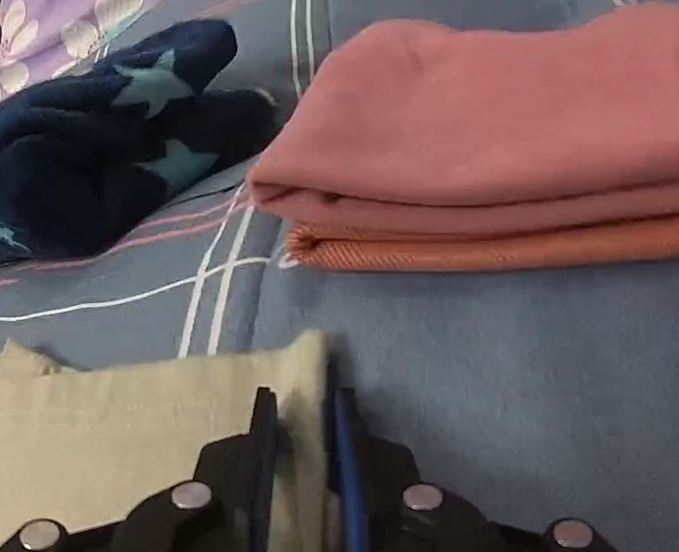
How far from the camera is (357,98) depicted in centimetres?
17.3

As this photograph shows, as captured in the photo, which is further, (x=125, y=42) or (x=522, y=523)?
(x=125, y=42)

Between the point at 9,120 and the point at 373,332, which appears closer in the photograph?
the point at 373,332

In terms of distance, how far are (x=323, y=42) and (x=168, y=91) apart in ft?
0.545

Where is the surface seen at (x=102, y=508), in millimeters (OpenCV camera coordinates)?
(-64, 65, 114)

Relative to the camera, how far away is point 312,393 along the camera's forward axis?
0.124 meters

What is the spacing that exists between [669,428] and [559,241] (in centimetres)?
6.1

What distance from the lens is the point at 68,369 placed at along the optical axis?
0.166 meters

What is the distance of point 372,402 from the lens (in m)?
0.128

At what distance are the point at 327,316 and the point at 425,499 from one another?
3.13 inches

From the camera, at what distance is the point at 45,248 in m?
0.212

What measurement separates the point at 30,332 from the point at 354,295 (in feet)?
0.498

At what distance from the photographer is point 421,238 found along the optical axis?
14.3cm

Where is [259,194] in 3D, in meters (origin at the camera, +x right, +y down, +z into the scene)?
(-0.024, -0.025, 0.147)

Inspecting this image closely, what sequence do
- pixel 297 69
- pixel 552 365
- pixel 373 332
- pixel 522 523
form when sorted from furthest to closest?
pixel 297 69, pixel 373 332, pixel 552 365, pixel 522 523

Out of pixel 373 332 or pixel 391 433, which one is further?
pixel 373 332

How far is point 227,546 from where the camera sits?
69 millimetres

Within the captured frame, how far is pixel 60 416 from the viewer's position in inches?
5.55

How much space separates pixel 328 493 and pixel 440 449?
0.030 m

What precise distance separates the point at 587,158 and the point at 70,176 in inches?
8.55

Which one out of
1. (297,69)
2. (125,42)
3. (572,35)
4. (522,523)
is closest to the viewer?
(522,523)

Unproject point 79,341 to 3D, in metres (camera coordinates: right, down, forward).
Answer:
(-0.105, 0.027, 0.178)

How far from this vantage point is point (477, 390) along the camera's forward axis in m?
0.122
